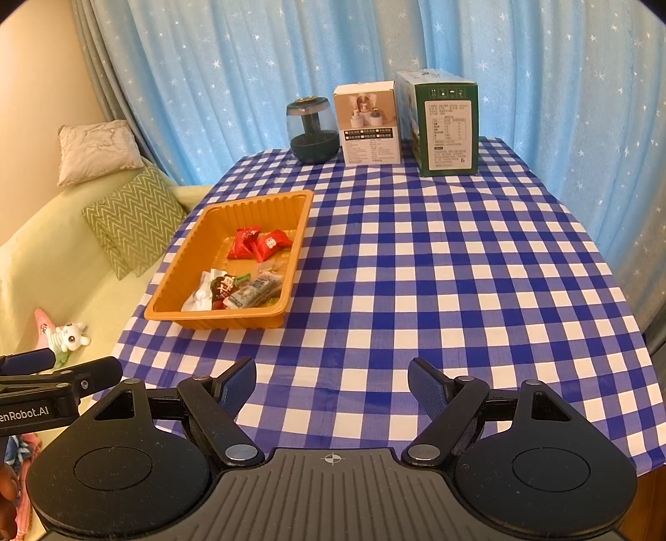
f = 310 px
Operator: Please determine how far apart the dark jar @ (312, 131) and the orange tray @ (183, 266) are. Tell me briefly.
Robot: The distance is about 0.481 meters.
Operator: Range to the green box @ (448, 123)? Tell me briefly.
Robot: About 0.517 meters.
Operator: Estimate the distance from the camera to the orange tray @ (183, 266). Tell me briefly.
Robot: I'd say 0.460 meters.
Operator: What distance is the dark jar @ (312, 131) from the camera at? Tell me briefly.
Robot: Around 0.717 meters.
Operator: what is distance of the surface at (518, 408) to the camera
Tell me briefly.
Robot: 0.067 meters from the camera.
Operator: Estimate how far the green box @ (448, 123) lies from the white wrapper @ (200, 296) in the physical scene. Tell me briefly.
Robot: Straight line: 0.542 meters.
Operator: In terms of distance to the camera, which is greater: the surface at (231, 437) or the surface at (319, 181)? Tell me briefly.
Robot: Looks like the surface at (319, 181).
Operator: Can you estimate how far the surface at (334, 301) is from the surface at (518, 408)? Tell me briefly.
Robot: They're about 0.359 meters apart.
